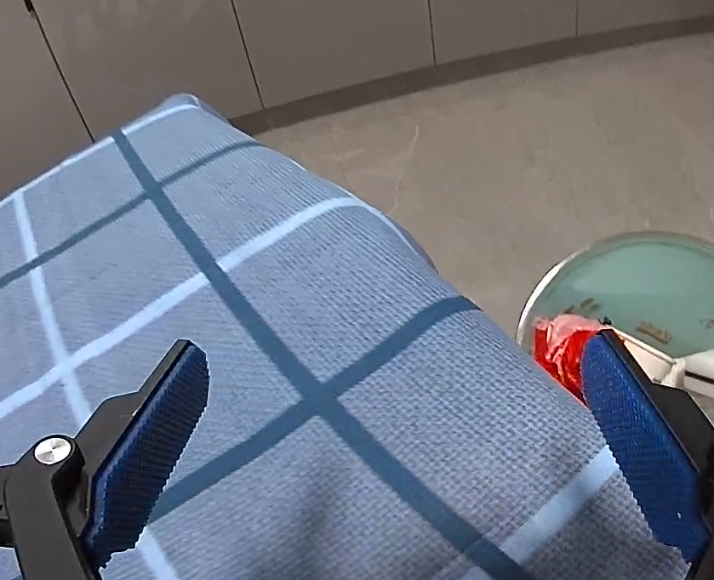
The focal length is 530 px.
Input: So how much further back is the point at x=539, y=69 than the point at x=253, y=230, then in cm? Roughly is fine. Return JSON.
Output: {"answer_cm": 93}
Input: What's the front-to-back distance from the point at x=283, y=389 to the point at x=68, y=179, relative to the camera in cm? Roughly is fine. Return JSON.
Output: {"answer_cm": 14}
Input: Please tell me whether the point at x=613, y=167 or the point at x=465, y=502 is farther from the camera. Return JSON.
Output: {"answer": "point at x=613, y=167"}
Input: Checking: how far is the point at x=454, y=555 from my camera right now in cm? Roughly is fine. Return JSON.
Output: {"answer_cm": 18}
